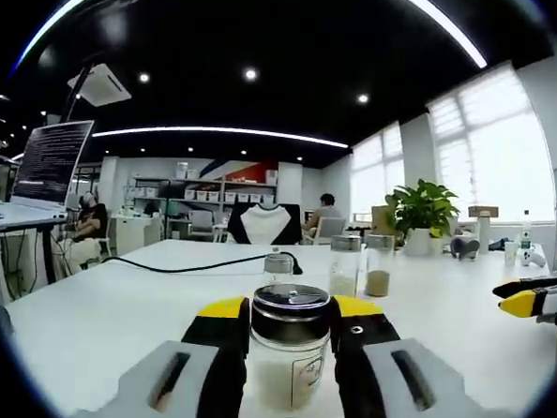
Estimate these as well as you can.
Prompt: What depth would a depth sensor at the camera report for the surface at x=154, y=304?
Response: About 0.8 ft from the camera.

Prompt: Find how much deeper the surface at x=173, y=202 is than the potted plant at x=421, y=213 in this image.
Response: Depth difference is 9.0 ft.

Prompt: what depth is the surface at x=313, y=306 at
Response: It's about 0.3 ft away.

